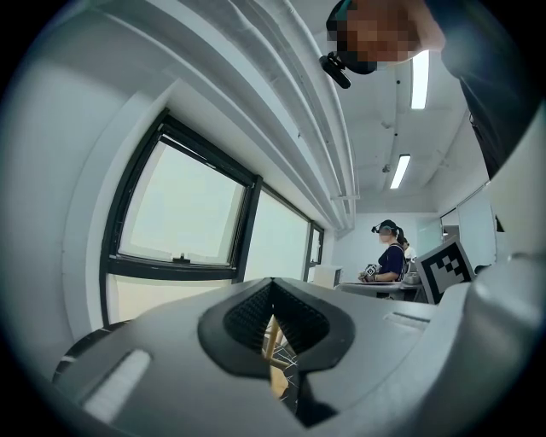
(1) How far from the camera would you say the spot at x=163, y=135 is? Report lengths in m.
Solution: approx. 0.542 metres
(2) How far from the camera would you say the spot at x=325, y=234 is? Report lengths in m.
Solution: approx. 3.301 metres
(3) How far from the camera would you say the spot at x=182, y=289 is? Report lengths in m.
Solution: approx. 0.693 metres
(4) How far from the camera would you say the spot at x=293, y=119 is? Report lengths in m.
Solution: approx. 0.744 metres
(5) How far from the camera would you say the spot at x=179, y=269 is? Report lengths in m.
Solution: approx. 0.655 metres
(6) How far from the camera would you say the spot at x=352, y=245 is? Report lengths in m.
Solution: approx. 3.519 metres
